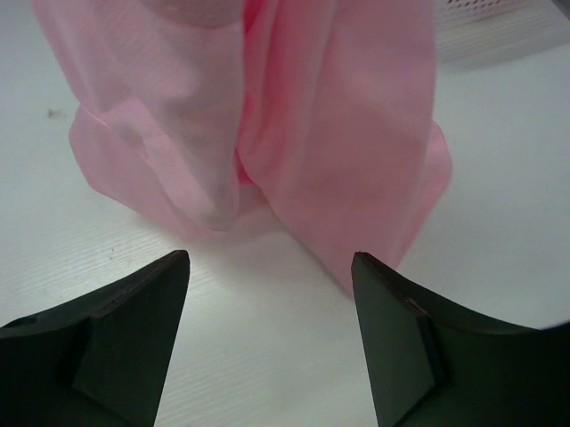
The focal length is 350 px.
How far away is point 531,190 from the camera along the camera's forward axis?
0.348m

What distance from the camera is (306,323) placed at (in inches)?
11.69

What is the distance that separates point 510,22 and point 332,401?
0.484 m

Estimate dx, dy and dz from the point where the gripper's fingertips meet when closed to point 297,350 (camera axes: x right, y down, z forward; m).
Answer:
(0.018, 0.092, 0.140)

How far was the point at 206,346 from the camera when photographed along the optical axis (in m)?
0.288

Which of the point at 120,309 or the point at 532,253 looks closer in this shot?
the point at 120,309

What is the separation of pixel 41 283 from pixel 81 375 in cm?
28.7

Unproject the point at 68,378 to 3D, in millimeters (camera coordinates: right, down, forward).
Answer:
(-42, 31, 67)

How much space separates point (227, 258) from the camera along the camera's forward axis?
0.315 meters

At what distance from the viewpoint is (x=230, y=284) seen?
0.307m

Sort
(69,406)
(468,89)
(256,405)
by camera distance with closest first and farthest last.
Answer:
(69,406), (256,405), (468,89)

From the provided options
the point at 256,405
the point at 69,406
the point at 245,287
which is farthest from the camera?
the point at 245,287

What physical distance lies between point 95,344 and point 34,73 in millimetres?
425

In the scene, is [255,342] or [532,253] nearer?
[255,342]

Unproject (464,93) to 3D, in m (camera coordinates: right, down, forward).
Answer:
(0.206, -0.141, 0.387)

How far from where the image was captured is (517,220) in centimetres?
33.6

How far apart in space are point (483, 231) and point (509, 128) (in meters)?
0.130

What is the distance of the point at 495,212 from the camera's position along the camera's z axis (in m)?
0.338

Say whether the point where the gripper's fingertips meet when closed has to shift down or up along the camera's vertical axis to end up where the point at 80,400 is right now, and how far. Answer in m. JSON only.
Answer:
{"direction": "down", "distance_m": 0.021}

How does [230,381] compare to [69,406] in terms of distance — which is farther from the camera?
[230,381]

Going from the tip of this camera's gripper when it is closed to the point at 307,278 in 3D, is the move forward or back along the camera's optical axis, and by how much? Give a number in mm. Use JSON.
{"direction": "forward", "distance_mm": 161}

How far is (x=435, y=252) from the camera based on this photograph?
322 millimetres

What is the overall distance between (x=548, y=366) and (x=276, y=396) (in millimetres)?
267

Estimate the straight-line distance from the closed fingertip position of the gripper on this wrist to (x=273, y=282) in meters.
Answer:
0.164

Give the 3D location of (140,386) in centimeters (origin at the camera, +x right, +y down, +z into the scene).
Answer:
(-4.1, 4.9, 10.1)

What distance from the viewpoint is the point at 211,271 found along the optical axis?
310 mm

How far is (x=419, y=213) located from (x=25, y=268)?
0.366 metres
